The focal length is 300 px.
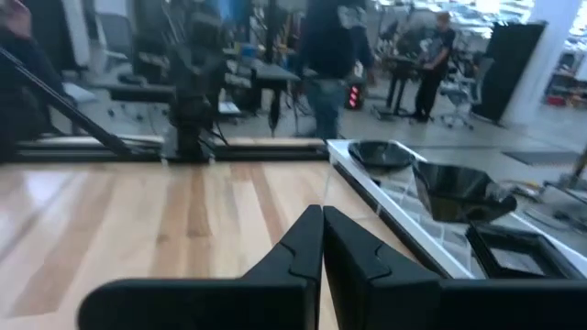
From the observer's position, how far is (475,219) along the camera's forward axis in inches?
11.65

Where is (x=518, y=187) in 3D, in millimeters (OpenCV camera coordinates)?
(2153, 194, 2829)

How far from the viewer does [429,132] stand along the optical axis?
4195 millimetres

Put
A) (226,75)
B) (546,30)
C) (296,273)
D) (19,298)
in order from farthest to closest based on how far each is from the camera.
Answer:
(546,30), (226,75), (19,298), (296,273)

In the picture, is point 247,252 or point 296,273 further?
point 247,252

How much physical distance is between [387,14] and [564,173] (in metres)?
2.921

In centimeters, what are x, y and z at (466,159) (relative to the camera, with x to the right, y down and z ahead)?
(195.6, -8.1, 335.7)

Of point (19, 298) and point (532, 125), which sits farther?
point (532, 125)

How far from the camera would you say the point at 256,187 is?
2.090 ft

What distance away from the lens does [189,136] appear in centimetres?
69.6

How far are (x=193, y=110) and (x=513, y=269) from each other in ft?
2.075

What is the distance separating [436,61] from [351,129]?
5.753 feet

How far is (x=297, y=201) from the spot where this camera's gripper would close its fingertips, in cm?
50.3

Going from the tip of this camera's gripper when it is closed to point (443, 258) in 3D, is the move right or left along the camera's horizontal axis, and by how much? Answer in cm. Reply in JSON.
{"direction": "right", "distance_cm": 12.0}

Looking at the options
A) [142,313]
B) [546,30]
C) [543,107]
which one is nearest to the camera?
[142,313]

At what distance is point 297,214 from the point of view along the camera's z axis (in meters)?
0.564

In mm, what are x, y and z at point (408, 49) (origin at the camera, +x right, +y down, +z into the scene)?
(1693, -1723, 4368)

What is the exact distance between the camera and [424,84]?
4508 millimetres

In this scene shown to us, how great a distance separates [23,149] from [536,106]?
5.758m

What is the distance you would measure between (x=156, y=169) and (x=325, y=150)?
0.433 metres

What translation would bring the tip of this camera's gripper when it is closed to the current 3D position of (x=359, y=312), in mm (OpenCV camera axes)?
(4, 13, -44)

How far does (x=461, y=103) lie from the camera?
4882 mm

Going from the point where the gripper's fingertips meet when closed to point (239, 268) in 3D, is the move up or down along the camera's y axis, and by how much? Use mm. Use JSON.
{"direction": "down", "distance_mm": 124}

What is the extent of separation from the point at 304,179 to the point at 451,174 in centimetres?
38.7

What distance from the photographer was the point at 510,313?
0.119 feet

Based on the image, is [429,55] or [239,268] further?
[429,55]

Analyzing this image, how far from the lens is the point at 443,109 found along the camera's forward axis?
5044 mm
